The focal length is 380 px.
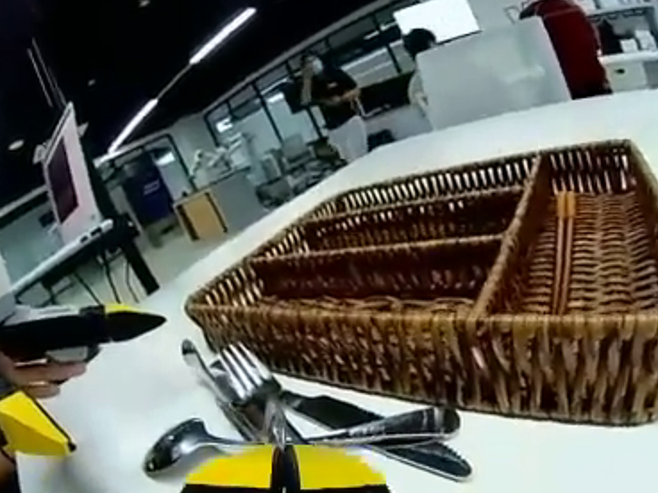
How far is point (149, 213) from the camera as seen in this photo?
5345 millimetres

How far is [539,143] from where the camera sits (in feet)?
1.750

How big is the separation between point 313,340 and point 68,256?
55.7cm

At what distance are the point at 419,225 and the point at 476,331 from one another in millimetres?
204

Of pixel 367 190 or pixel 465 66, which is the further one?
pixel 465 66

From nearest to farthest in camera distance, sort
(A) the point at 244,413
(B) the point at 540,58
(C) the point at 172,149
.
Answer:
1. (A) the point at 244,413
2. (B) the point at 540,58
3. (C) the point at 172,149

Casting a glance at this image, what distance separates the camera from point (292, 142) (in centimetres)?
544.8

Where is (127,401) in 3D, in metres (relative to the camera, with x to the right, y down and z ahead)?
(-0.180, 0.139, 0.287)

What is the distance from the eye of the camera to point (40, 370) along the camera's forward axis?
0.715ft

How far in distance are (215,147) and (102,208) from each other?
538.7 cm

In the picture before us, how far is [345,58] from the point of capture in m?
5.099

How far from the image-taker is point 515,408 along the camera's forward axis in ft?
0.471

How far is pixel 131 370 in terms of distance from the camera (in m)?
0.351

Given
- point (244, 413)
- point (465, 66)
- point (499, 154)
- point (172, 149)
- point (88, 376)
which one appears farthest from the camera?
point (172, 149)

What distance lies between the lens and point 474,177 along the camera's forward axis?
363mm

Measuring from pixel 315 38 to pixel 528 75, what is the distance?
5.162 meters

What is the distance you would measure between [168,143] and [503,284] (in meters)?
6.204

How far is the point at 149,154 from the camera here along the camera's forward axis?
539.5 centimetres

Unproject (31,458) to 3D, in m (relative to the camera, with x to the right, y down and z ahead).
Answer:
(-0.278, 0.197, 0.232)

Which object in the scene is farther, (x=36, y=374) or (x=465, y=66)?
(x=465, y=66)

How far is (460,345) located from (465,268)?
88mm

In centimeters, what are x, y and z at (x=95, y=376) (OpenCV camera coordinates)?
(-27.8, 15.2, 37.2)
